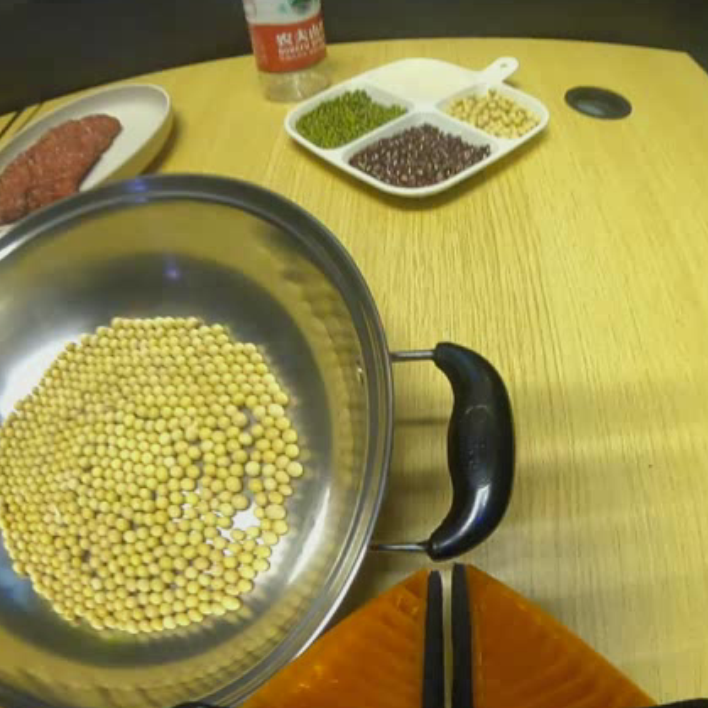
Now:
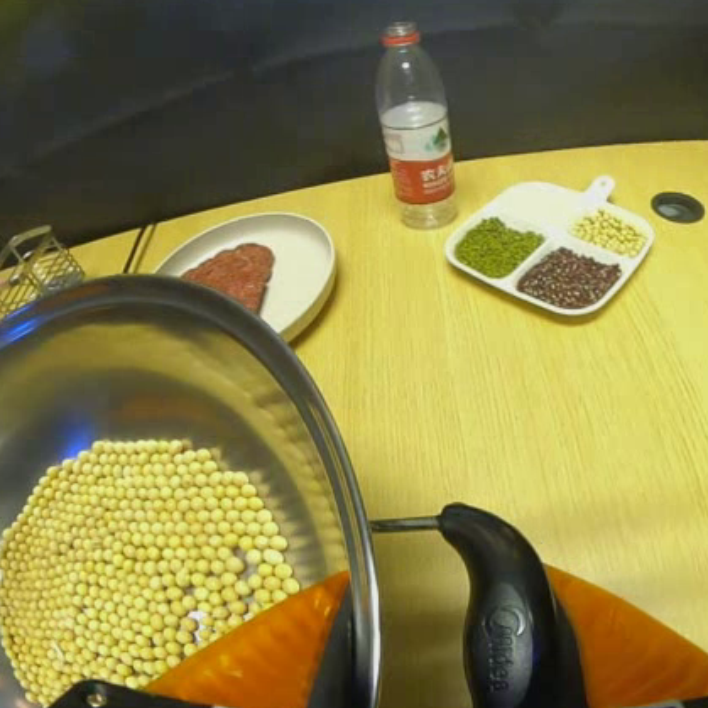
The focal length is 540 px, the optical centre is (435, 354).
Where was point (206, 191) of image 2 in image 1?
[90, 71]
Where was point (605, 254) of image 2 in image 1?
[478, 134]
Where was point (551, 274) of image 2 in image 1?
[400, 150]
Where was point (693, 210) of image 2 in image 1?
[618, 109]
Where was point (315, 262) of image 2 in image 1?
[147, 129]
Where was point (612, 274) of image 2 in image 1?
[476, 156]
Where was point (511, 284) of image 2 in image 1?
[343, 156]
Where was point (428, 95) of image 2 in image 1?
out of view
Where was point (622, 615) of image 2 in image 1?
on the gripper
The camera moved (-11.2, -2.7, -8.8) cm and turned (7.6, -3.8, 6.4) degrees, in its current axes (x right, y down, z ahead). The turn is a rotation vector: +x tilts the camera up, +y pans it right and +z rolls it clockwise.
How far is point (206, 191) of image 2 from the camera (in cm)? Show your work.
Match in image 1: (90, 71)
Lens distortion: too large to triangulate
Depth ≈ 60.5 cm
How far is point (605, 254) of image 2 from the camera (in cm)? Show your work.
Match in image 1: (478, 134)
Lens distortion: too large to triangulate
Depth ≈ 43.3 cm
